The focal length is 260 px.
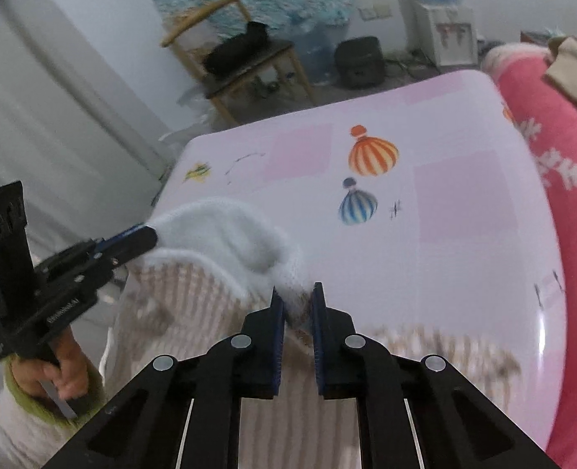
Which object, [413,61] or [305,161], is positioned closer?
[305,161]

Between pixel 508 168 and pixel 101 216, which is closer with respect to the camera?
pixel 508 168

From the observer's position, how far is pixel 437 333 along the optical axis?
0.499 feet

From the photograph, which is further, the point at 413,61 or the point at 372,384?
the point at 413,61

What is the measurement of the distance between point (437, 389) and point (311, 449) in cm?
15.7

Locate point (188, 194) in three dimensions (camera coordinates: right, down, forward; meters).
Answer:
(-0.168, -0.066, 0.407)

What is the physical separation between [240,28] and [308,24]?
412mm

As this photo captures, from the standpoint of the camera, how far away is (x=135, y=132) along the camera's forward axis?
1278 millimetres

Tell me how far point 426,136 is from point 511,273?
0.174m

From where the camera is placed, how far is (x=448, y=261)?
0.582ft

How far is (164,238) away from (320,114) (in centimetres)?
29.1

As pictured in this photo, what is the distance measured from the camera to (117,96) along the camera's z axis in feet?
3.458

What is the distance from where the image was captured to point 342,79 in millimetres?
1119

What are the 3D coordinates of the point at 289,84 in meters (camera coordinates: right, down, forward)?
(-0.004, -0.831, 1.273)

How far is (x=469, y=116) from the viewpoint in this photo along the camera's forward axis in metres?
0.219

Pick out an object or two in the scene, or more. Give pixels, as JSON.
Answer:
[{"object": "white band", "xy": [227, 231]}]

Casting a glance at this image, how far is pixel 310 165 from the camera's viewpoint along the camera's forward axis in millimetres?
315

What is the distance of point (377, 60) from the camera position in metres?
0.953
